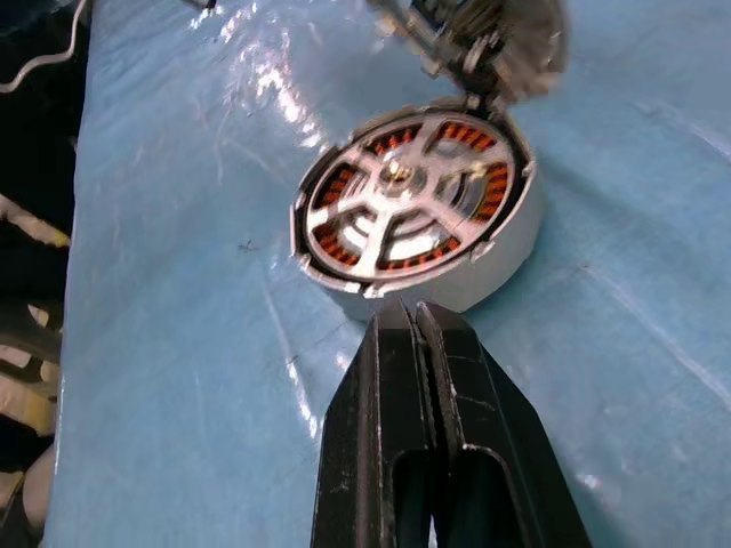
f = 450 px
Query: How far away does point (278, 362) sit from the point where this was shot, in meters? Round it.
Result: 0.18m
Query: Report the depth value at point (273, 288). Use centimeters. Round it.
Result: 20cm
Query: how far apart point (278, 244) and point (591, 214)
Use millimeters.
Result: 137mm
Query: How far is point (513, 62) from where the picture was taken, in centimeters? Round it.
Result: 14cm
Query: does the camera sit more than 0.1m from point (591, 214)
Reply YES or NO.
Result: YES
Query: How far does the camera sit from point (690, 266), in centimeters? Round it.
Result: 14cm
